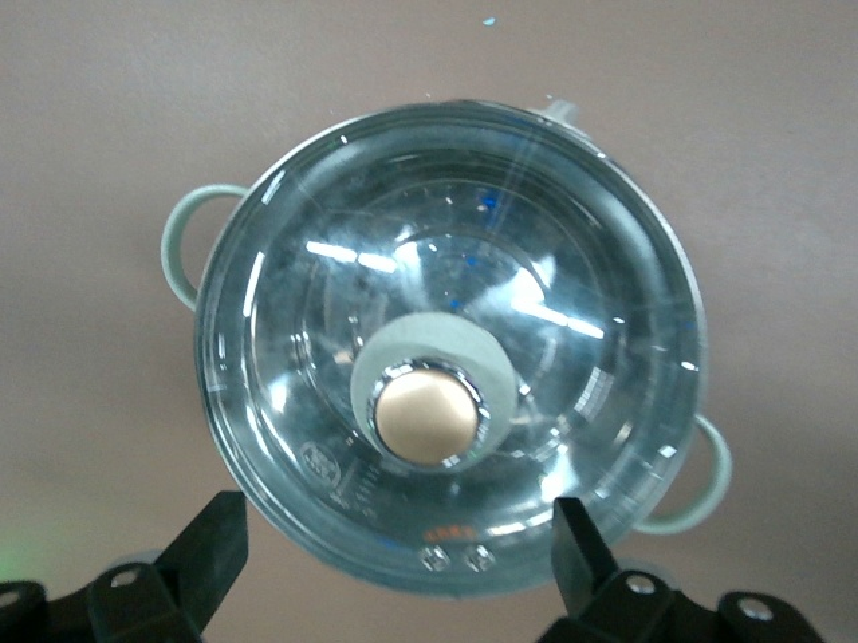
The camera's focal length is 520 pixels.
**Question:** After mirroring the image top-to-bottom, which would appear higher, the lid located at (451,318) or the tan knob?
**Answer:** the tan knob

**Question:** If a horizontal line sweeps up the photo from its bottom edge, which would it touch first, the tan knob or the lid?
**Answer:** the tan knob

